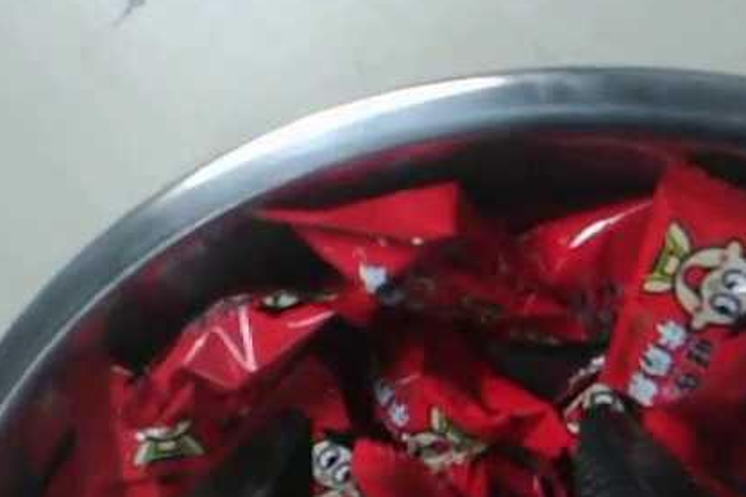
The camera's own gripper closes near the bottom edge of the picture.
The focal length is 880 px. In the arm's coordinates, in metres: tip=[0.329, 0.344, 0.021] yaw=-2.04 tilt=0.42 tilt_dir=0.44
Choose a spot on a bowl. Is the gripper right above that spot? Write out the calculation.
Bowl: pixel (550, 136)
Going straight down, the gripper lands at: (471, 443)
Gap right in the image ≈ 0.011 m
Gap up in the image ≈ 0.046 m
Image right, in the arm's axes = (cos(yaw), sin(yaw)) = (cos(-2.04), sin(-2.04)) = (-0.452, -0.892)
Image up, in the arm's axes = (-sin(yaw), cos(yaw)) = (0.892, -0.452)
Move = gap right × image right + gap up × image up = 0.011 × (-0.452, -0.892) + 0.046 × (0.892, -0.452) = (0.036, -0.031) m
Goal = tip + move = (0.329, 0.344) + (0.036, -0.031) = (0.365, 0.313) m
Length of the move = √(0.036² + (-0.031)²) = 0.048 m
Lined up (within 0.02 m)? 0.048 ≥ 0.02, so no
